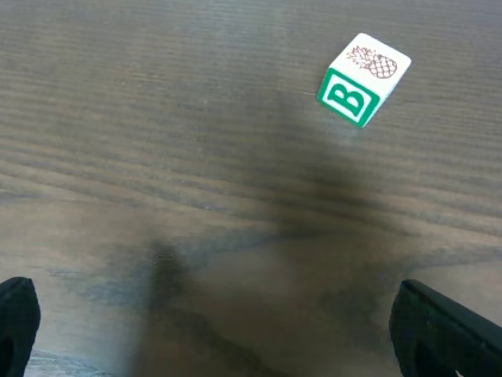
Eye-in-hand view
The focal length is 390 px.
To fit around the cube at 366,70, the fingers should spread 3.1 cm.
